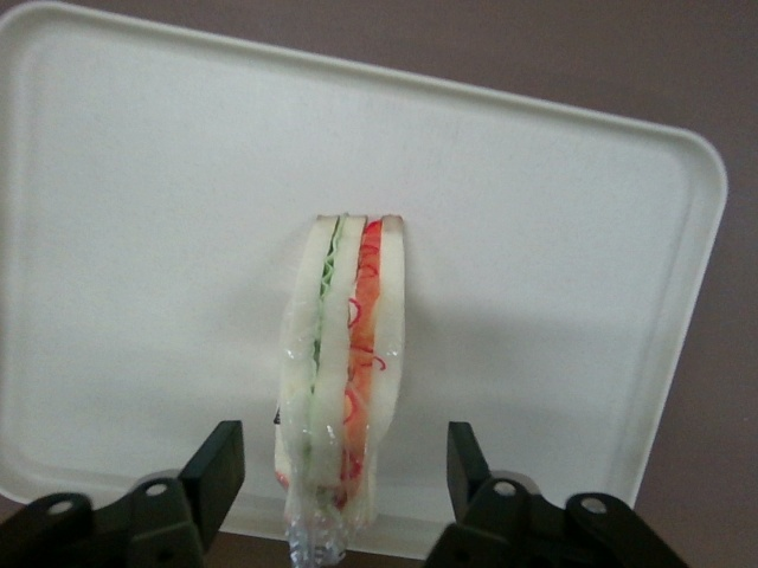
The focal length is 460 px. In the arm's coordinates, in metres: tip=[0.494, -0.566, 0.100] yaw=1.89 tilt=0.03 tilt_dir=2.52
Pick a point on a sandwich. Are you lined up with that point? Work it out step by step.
Sandwich: pixel (344, 368)
Going straight down, the gripper lands at: (349, 423)
Gap right in the picture ≈ -0.002 m
Gap up in the picture ≈ 0.020 m
Picture right, in the arm's axes = (cos(yaw), sin(yaw)) = (cos(1.89), sin(1.89)) = (-0.314, 0.949)
Picture up, in the arm's axes = (-sin(yaw), cos(yaw)) = (-0.949, -0.314)
Move = gap right * picture right + gap up * picture up = -0.002 * (-0.314, 0.949) + 0.020 * (-0.949, -0.314) = (-0.018, -0.008) m
Target = tip + move = (0.494, -0.566) + (-0.018, -0.008) = (0.476, -0.574) m
Length of the move = sqrt((-0.018)^2 + (-0.008)^2) = 0.01970 m
Lined up (within 0.02 m)? 0.01970 < 0.02, so yes
